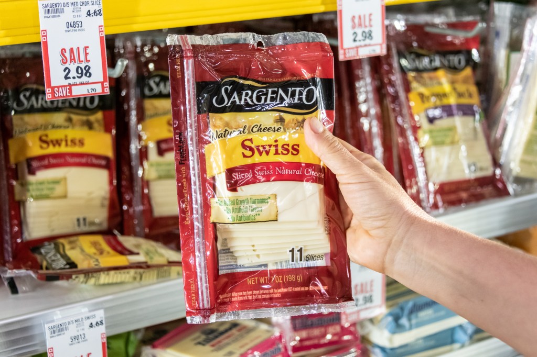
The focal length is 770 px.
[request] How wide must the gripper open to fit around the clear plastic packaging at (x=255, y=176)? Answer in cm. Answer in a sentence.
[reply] The clear plastic packaging at (x=255, y=176) measures 12.4 cm across.
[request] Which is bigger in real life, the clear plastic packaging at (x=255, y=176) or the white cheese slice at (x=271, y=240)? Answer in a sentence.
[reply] For the clear plastic packaging at (x=255, y=176) versus the white cheese slice at (x=271, y=240), the larger object is the clear plastic packaging.
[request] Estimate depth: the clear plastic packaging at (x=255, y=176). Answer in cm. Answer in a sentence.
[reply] The depth of the clear plastic packaging at (x=255, y=176) is 62.9 cm.
